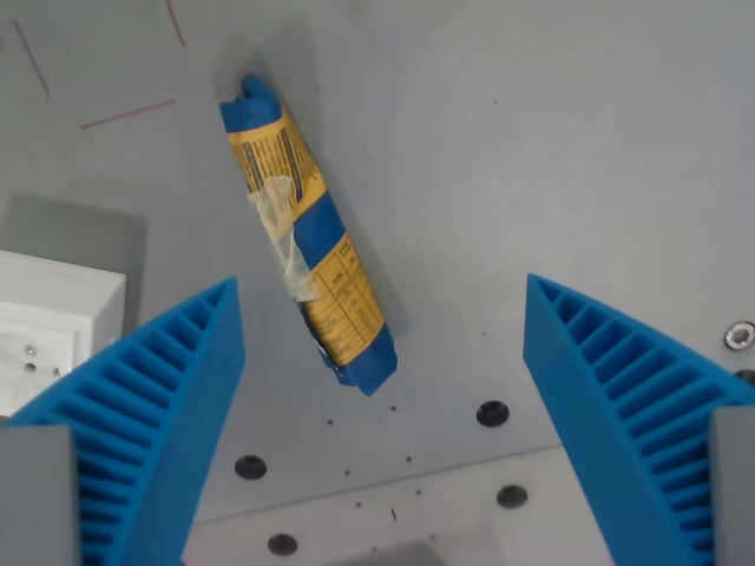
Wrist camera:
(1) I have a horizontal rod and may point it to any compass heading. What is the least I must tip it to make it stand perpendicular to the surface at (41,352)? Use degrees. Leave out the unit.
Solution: 69
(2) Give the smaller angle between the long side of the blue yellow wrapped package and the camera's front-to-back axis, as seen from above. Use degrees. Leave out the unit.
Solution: 18
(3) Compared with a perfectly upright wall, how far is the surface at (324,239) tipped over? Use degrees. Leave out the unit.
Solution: 40
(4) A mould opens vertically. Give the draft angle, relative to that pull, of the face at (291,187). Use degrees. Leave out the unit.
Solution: 41
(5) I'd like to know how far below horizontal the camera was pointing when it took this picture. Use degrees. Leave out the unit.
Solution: 65
